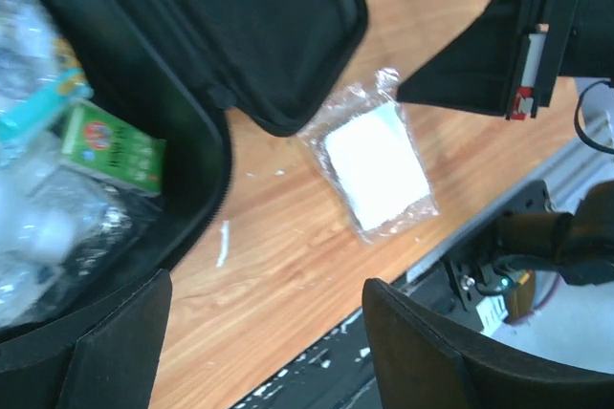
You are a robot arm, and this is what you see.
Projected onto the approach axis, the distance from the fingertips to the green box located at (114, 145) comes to 98 mm.
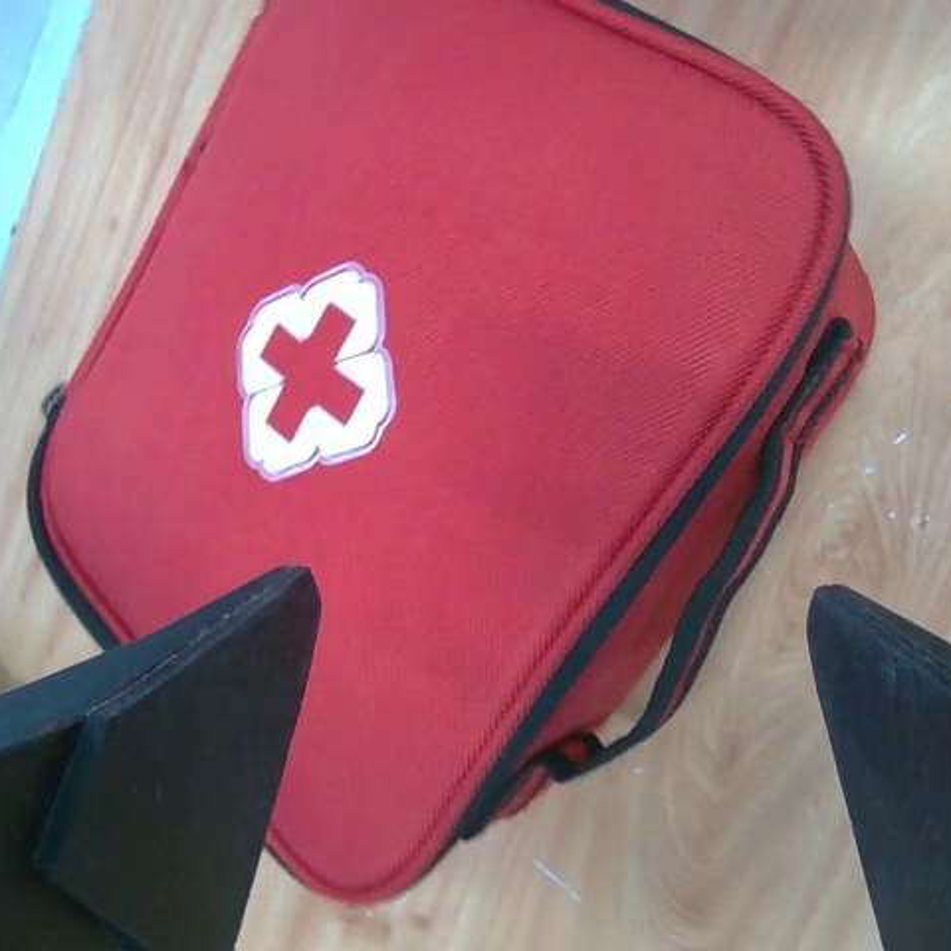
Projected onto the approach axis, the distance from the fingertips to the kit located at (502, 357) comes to 87 mm.
